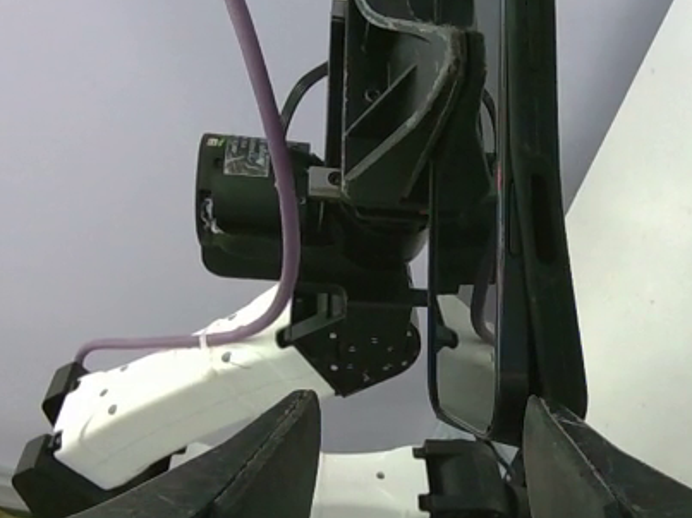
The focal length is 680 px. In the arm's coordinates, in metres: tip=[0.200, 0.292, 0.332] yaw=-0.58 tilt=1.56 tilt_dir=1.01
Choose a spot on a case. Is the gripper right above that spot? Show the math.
Case: pixel (540, 174)
Going straight down, the gripper lands: right of the image
Offset right in the image ≈ 0.040 m (as if seen from straight overhead; perspective puts the point's pixel left of the landing spot)
Offset up in the image ≈ 0.042 m
Image right, in the arm's axes = (cos(yaw), sin(yaw)) = (cos(-0.58), sin(-0.58)) = (0.836, -0.548)
Image up, in the arm's axes = (-sin(yaw), cos(yaw)) = (0.548, 0.836)
Move = offset right × image right + offset up × image up = 0.040 × (0.836, -0.548) + 0.042 × (0.548, 0.836) = (0.056, 0.013) m
Target = tip + move = (0.200, 0.292) + (0.056, 0.013) = (0.256, 0.305) m
Distance to move = √(0.056² + 0.013²) = 0.057 m
Lined up (within 0.02 m)? 0.057 ≥ 0.02, so no
